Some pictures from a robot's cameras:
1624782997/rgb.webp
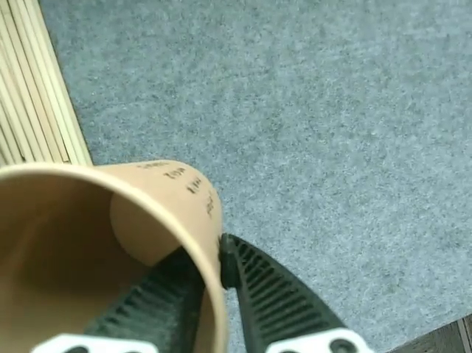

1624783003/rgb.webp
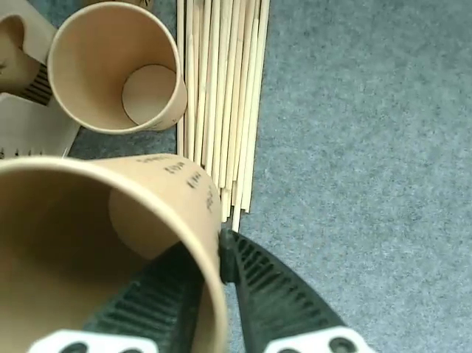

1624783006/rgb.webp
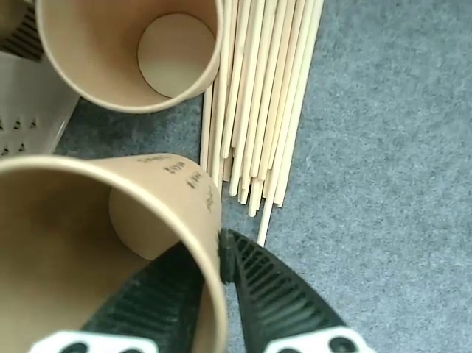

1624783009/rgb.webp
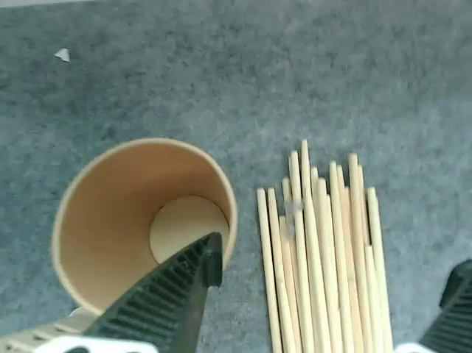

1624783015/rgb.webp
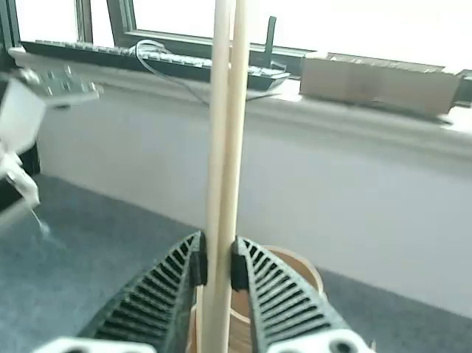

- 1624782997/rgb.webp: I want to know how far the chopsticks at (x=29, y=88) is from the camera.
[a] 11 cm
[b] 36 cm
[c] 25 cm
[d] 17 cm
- c
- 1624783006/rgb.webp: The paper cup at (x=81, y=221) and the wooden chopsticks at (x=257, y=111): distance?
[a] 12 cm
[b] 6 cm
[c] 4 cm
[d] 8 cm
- a
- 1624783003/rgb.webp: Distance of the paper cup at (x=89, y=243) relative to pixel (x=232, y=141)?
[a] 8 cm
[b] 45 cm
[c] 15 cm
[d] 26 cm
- c
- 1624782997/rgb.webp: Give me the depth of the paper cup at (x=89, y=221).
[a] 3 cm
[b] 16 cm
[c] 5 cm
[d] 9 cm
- b
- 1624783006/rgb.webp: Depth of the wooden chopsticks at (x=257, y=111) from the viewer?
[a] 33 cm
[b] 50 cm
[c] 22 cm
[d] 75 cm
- c
